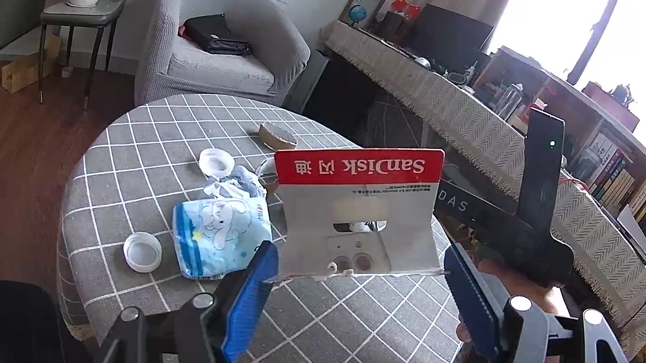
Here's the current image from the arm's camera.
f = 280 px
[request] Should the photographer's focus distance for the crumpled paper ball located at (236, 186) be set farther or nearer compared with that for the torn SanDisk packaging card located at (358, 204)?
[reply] farther
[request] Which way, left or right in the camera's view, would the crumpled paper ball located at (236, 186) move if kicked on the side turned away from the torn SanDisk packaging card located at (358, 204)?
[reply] right
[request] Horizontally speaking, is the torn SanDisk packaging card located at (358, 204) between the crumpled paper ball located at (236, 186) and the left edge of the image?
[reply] no
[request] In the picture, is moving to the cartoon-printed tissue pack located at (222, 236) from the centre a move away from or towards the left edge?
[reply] towards
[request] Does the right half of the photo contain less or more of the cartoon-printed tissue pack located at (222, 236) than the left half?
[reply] less
